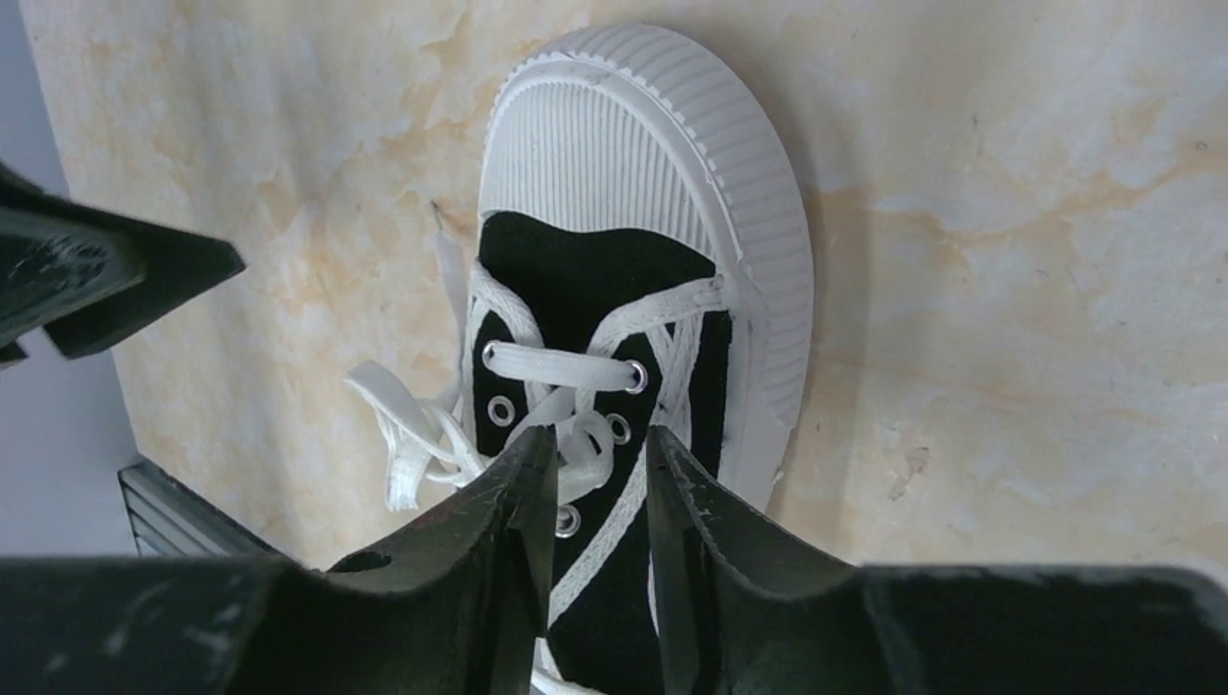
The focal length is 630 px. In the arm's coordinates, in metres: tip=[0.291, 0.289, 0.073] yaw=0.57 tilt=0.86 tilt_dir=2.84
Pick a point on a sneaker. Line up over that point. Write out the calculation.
Sneaker: pixel (637, 300)
Going straight down, the gripper lands at: (631, 421)
Gap right in the picture ~ 0.000 m
Gap up in the picture ~ 0.031 m
Picture right, in the arm's axes = (cos(yaw), sin(yaw)) = (cos(0.57), sin(0.57)) = (0.842, 0.540)
Picture up, in the arm's axes = (-sin(yaw), cos(yaw)) = (-0.540, 0.842)
Move = gap right * picture right + gap up * picture up = 0.000 * (0.842, 0.540) + 0.031 * (-0.540, 0.842) = (-0.017, 0.026) m
Target = tip + move = (0.291, 0.289) + (-0.017, 0.026) = (0.274, 0.315) m
Distance to move = sqrt((-0.017)**2 + 0.026**2) = 0.031 m
Already lined up (within 0.02 m)? 0.031 >= 0.02, so no
